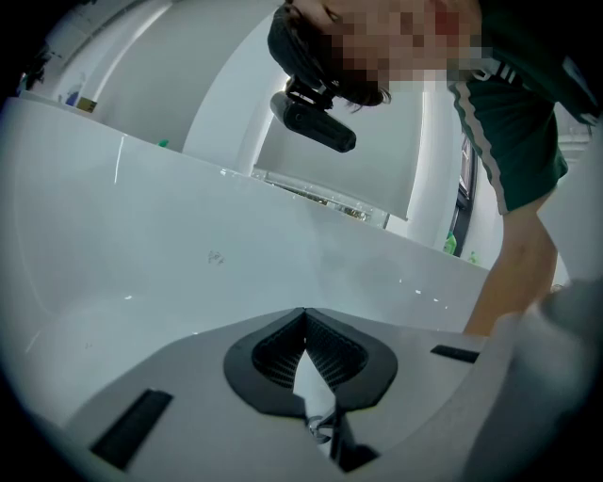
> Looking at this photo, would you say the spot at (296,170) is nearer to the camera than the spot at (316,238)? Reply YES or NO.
NO.
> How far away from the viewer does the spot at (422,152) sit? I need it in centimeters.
53.7
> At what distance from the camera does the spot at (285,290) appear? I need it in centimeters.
30.5
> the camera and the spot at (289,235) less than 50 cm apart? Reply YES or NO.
YES.
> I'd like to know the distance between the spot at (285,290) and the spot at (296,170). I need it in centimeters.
43.9
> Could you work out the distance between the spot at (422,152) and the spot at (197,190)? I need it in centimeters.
97.0
